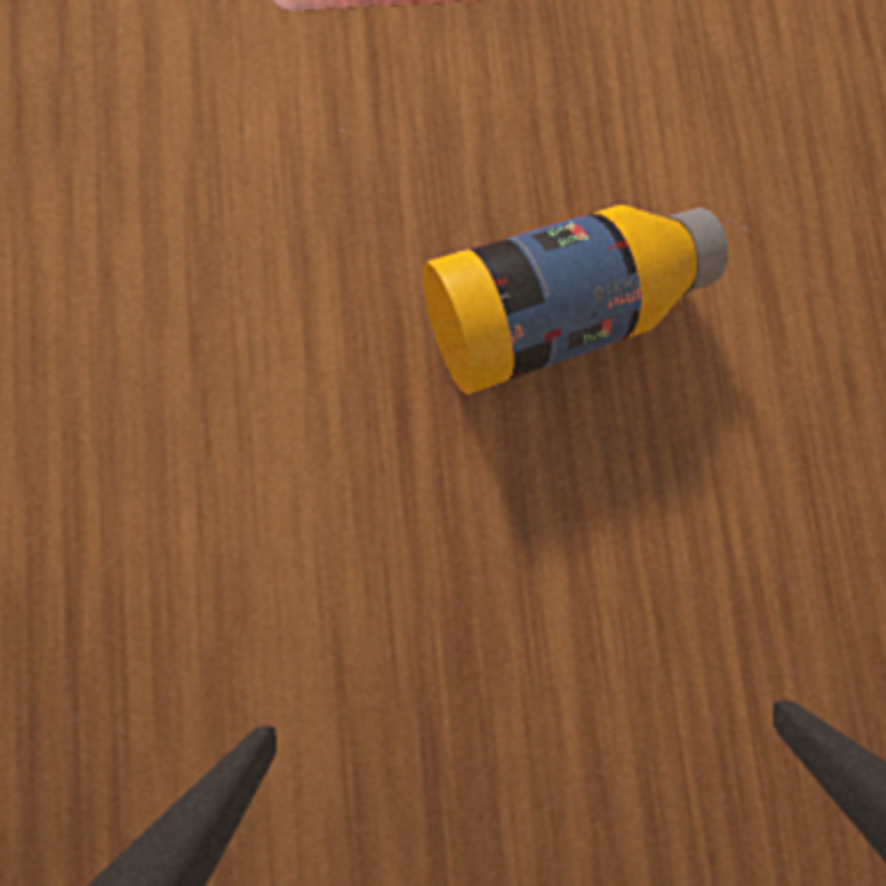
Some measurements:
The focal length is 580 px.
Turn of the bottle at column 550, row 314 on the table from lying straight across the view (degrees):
21
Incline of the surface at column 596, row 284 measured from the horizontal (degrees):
19
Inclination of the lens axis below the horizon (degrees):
80
